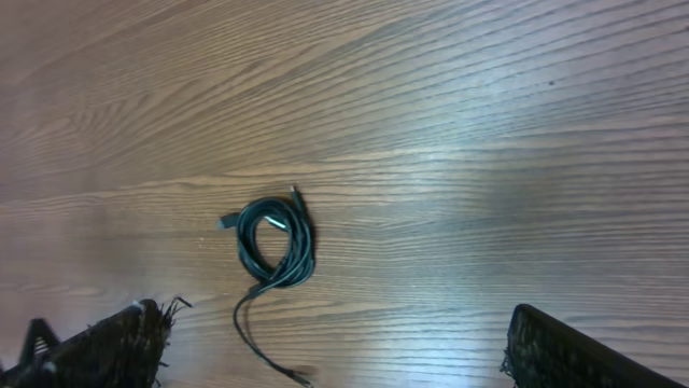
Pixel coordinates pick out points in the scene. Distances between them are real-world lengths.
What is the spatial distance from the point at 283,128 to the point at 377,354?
274 millimetres

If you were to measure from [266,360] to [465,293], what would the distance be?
0.912ft

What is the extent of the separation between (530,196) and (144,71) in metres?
0.487

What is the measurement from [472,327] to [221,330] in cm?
33.2

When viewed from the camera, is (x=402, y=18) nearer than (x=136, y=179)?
Yes

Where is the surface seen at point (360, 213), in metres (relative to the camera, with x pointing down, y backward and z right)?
(0.023, -0.372, 0.020)

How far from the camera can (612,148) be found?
27.6 cm

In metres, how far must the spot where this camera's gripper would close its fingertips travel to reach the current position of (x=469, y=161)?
0.262

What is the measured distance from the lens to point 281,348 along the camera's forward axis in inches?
17.52

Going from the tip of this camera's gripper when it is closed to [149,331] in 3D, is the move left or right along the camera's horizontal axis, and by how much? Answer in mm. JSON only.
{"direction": "left", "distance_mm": 48}

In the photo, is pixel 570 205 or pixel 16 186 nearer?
pixel 570 205

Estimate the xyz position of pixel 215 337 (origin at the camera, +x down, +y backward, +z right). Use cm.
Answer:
(20.5, -48.9, -17.7)

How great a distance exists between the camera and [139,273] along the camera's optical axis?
0.534 metres

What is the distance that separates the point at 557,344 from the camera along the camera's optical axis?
7.5 centimetres

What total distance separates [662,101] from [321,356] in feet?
1.342

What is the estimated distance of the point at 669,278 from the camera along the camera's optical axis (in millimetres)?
275

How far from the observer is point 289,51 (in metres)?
0.375

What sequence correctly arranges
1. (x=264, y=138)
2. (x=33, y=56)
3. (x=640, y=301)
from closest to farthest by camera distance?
(x=640, y=301), (x=264, y=138), (x=33, y=56)

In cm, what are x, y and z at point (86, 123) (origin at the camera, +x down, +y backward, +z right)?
(-10.5, -52.9, -38.9)

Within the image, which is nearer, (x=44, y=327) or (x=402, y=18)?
(x=402, y=18)

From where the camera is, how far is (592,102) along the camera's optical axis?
276 mm

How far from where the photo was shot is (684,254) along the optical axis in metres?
0.269

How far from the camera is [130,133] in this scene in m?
0.494

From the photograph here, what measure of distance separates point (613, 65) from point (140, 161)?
21.57 inches

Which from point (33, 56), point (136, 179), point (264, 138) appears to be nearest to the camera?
point (264, 138)

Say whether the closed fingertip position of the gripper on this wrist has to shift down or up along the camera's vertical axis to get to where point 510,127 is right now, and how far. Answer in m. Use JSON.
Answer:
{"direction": "up", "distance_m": 0.091}

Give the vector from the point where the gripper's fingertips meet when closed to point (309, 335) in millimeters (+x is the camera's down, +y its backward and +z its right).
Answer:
(139, -329, -38)
